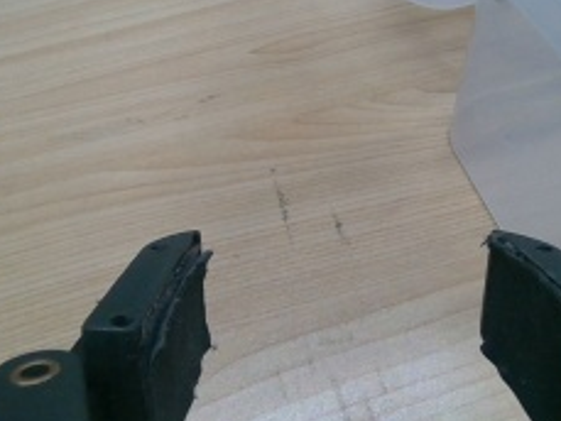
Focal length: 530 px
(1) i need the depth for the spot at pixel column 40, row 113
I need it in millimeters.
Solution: 281
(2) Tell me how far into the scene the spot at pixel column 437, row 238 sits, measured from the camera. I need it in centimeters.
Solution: 22.0
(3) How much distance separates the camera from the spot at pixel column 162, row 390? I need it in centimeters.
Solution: 7.7
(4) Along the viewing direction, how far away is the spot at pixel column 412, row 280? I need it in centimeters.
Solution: 21.0
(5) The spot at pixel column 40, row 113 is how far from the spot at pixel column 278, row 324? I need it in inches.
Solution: 6.8
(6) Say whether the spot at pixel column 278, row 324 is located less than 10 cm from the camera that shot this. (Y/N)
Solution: N.
